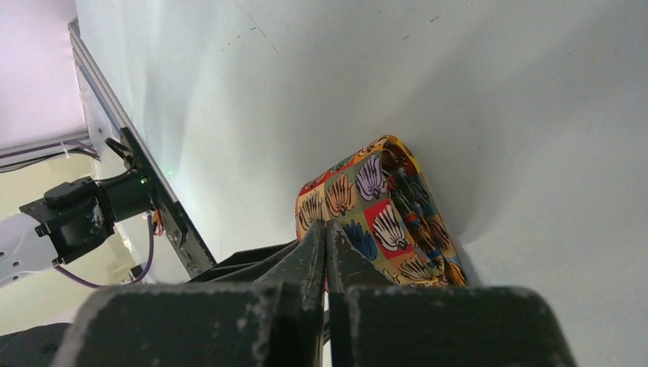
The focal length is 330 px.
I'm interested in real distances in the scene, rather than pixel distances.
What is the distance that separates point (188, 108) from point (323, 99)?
0.194m

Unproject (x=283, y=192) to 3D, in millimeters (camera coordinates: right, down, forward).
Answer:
(-34, 7, 260)

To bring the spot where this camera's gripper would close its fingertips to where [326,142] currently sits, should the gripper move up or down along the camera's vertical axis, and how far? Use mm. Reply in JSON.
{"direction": "up", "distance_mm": 44}

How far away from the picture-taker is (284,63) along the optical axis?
0.207m

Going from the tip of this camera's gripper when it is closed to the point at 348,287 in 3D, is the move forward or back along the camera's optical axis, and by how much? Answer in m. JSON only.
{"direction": "back", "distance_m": 0.075}

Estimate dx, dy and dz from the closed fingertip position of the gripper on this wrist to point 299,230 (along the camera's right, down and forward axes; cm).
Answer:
(-1.3, 0.6, 2.0)

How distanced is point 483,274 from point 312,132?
0.126 metres

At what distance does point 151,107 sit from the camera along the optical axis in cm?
39.8

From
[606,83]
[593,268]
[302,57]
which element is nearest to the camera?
[606,83]

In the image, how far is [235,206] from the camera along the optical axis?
32.8 centimetres

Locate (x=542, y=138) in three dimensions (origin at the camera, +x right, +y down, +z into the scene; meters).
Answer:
(0.081, -0.017, 0.122)

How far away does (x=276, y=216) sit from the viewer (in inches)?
10.96

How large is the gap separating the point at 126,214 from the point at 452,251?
463 millimetres

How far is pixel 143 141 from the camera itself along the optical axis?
1.544 ft

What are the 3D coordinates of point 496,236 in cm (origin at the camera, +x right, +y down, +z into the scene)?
(7.7, 2.4, 14.8)

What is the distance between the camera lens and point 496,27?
0.120 meters

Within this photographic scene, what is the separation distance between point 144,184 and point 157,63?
202mm

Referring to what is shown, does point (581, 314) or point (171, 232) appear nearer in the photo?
point (581, 314)

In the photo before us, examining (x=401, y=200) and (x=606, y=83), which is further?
(x=401, y=200)

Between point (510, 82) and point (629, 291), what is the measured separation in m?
0.089

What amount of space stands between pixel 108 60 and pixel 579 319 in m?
0.568

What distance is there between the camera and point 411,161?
159 mm

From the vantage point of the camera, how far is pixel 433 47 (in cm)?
13.9

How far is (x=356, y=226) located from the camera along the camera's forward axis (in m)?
0.141

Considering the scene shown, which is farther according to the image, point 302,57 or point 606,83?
point 302,57

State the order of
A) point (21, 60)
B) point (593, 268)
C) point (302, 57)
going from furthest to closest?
point (21, 60) → point (302, 57) → point (593, 268)

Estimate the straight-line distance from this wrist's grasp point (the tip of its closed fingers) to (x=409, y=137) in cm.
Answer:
6.0
